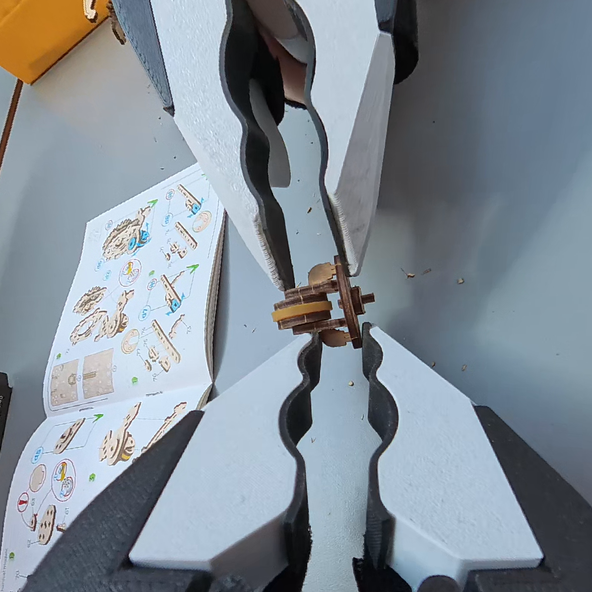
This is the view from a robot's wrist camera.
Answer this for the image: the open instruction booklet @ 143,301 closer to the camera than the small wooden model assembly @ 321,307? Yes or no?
no
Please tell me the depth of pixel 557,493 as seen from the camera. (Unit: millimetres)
about 63 millimetres
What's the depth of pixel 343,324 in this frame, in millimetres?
about 137 millimetres
